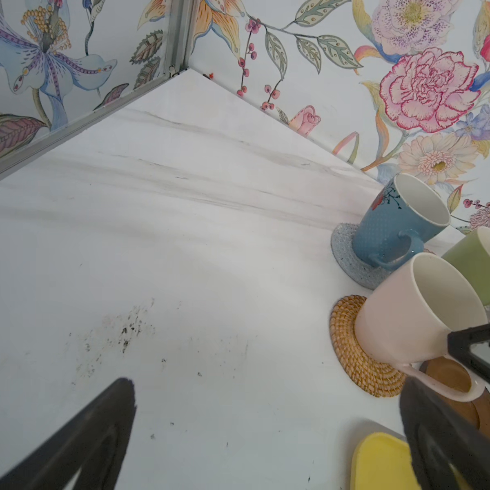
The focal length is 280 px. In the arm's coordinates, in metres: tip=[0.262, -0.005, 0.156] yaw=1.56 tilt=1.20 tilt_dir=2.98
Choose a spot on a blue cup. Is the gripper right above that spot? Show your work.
Blue cup: pixel (408, 215)
Going straight down, the gripper lands at: (188, 447)
Offset right in the image: about 0.190 m
Offset up in the image: about 0.195 m
Image right, in the arm's axes = (cos(yaw), sin(yaw)) = (cos(1.56), sin(1.56)) = (0.011, 1.000)
Image up, in the arm's axes = (-sin(yaw), cos(yaw)) = (-1.000, 0.011)
Move = offset right * image right + offset up * image up = 0.190 * (0.011, 1.000) + 0.195 * (-1.000, 0.011) = (-0.193, 0.192) m
New position = tip + move = (0.262, -0.005) + (-0.193, 0.192) = (0.069, 0.187) m
Distance to move = sqrt((-0.193)^2 + 0.192^2) = 0.272 m
Lined up (within 0.02 m)? 0.272 >= 0.02, so no
